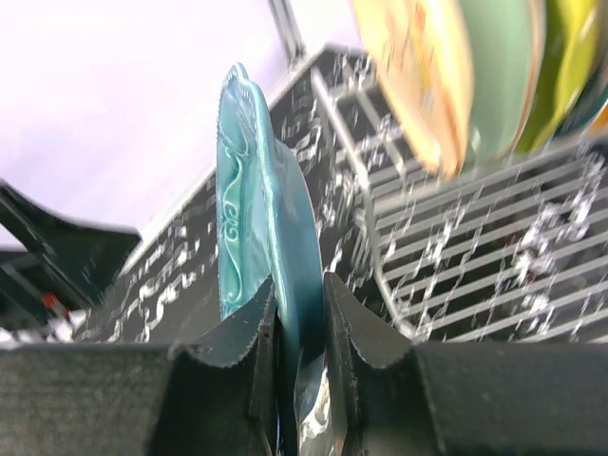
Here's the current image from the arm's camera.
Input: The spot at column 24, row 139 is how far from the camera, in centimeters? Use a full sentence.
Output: The spot at column 24, row 139 is at a depth of 48.9 cm.
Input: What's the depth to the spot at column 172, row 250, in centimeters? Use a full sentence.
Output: Along the camera's viewing axis, the spot at column 172, row 250 is 59.8 cm out.
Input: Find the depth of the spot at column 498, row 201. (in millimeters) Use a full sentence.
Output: Along the camera's viewing axis, the spot at column 498, row 201 is 499 mm out.
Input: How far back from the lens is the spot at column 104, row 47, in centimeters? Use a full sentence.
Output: From the lens, the spot at column 104, row 47 is about 51.5 cm away.
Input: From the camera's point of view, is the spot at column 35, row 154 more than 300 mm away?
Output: Yes.
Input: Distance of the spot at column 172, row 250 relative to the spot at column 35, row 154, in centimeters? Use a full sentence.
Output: As the crow flies, the spot at column 35, row 154 to the spot at column 172, row 250 is 22.8 cm.
